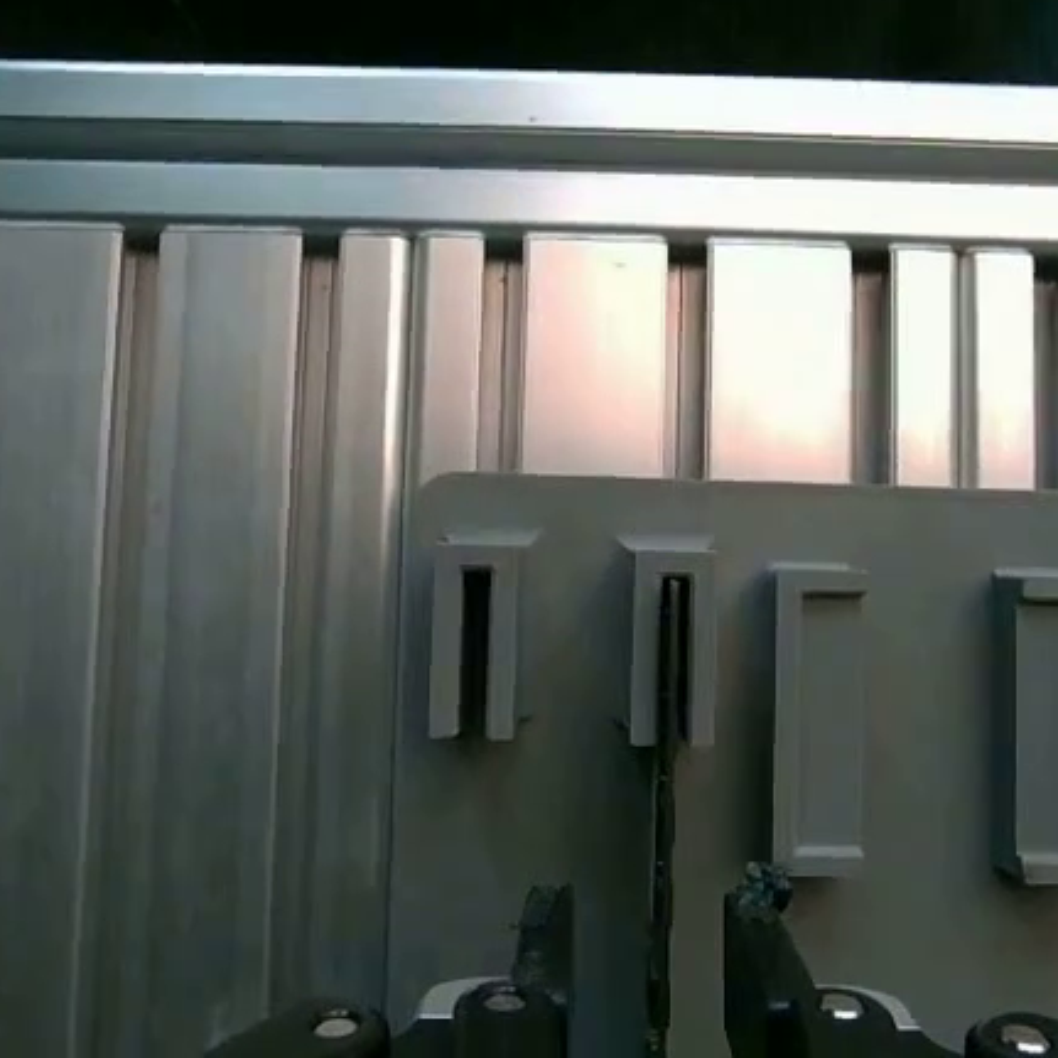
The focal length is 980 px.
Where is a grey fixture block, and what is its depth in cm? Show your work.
Position in the image: (1051, 614)
Endpoints: (1053, 570), (1053, 884)
Apparent size = 884 - 570 = 314 px
True size ≈ 6.0 cm
Distance = focal length × true size / apparent size = 980 × 6.0 / 314 = 18.7 cm
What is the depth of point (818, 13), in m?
1.044
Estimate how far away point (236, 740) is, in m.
0.200
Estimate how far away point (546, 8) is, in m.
1.041
